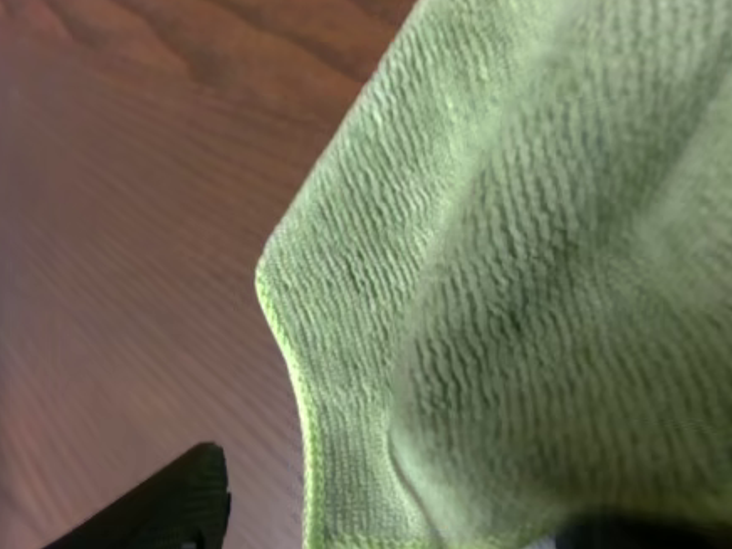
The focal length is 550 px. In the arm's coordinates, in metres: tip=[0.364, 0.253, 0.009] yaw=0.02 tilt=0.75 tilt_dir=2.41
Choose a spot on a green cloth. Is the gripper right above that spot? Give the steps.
Green cloth: pixel (593, 274)
Going straight down, the gripper lands at: (441, 464)
Offset right in the image ≈ 0.030 m
Offset up in the image ≈ 0.037 m
Image right, in the arm's axes = (cos(yaw), sin(yaw)) = (cos(0.02), sin(0.02)) = (1.000, 0.020)
Image up, in the arm's axes = (-sin(yaw), cos(yaw)) = (-0.020, 1.000)
Move = offset right * image right + offset up * image up = 0.030 * (1.000, 0.020) + 0.037 * (-0.020, 1.000) = (0.029, 0.038) m
Goal = tip + move = (0.364, 0.253) + (0.029, 0.038) = (0.393, 0.291) m
Distance to move = sqrt(0.029^2 + 0.038^2) = 0.048 m
Lined up (within 0.02 m)? 0.048 >= 0.02, so no
